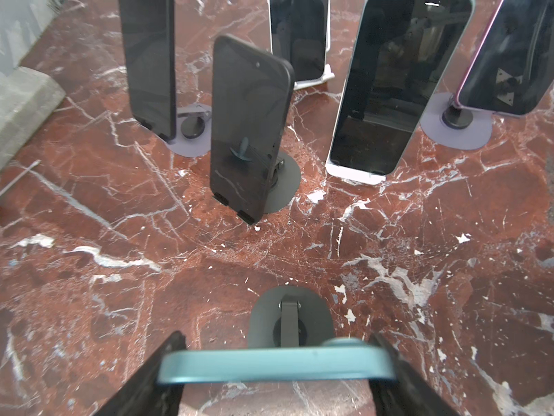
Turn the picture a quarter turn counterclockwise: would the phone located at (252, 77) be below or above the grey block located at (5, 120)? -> Above.
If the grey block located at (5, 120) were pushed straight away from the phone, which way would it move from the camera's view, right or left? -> Left.
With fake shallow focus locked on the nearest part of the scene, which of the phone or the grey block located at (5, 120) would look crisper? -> The phone.
